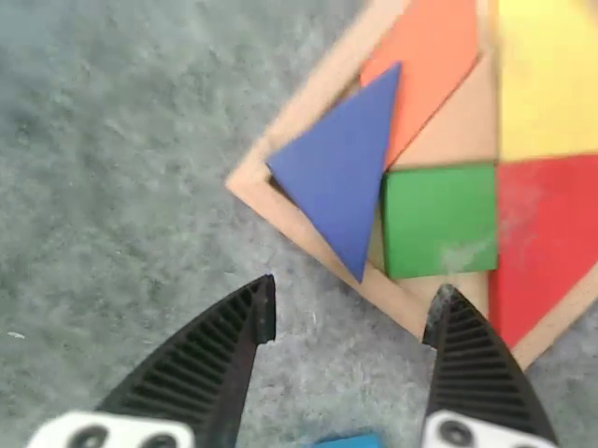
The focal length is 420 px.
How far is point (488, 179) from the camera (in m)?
0.133
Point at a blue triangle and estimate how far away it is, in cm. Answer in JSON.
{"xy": [341, 172], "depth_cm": 12.8}
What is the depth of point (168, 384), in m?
0.085
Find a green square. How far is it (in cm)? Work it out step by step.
Pixel: (439, 219)
Edges: (383, 224), (496, 215)
Span in pixels = √((496 - 383)² + (224 - 215)²) = 113 px
True span ≈ 3.6 cm
Distance from the camera = focal length · true span / span in pixels = 420 · 3.6 / 113 = 13.4 cm
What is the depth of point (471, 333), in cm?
10.4
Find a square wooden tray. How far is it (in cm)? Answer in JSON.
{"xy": [285, 131], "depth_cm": 13.2}
